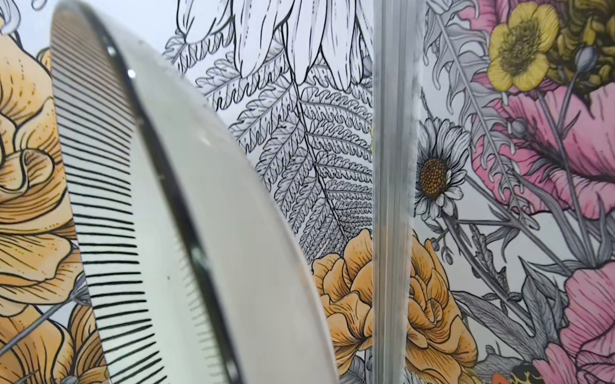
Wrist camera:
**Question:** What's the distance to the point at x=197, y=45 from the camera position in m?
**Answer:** 0.330

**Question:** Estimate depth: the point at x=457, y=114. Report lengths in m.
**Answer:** 0.344

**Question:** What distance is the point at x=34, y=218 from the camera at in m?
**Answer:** 0.323

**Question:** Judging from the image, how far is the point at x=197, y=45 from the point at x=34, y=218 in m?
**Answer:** 0.197

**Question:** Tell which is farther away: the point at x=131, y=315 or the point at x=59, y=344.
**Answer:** point at x=59, y=344

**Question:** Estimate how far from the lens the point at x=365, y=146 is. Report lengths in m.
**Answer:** 0.431

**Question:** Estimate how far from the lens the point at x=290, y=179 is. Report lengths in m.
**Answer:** 0.407

